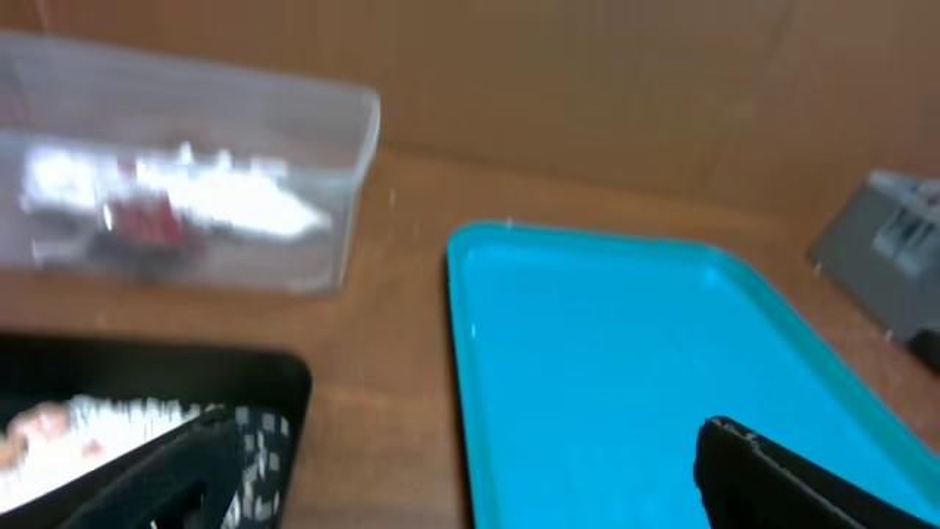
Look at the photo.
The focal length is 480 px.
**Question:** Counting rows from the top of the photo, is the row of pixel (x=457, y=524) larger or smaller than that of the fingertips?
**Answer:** Larger.

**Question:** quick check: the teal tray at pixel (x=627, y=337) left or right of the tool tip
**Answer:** Right.

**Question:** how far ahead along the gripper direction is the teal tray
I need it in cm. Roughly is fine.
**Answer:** Approximately 24 cm.

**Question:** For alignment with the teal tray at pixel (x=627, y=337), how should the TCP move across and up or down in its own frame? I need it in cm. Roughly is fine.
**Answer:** Right: 12 cm, then down: 14 cm.

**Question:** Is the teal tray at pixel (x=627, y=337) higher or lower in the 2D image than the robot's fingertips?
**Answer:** Higher.

